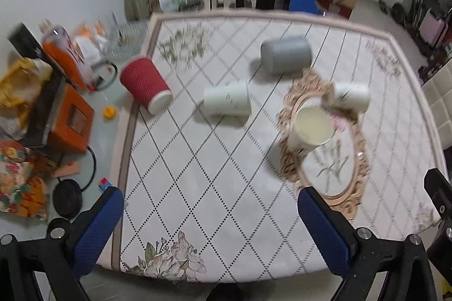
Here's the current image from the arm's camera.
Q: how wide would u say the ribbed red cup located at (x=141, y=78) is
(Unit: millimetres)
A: 72 millimetres
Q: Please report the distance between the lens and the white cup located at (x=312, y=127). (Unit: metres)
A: 0.326 metres
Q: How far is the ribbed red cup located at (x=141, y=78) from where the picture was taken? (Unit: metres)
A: 0.408 metres
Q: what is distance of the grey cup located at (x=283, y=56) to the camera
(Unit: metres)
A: 0.418 metres
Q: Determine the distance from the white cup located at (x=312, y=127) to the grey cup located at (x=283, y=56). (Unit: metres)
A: 0.178 metres
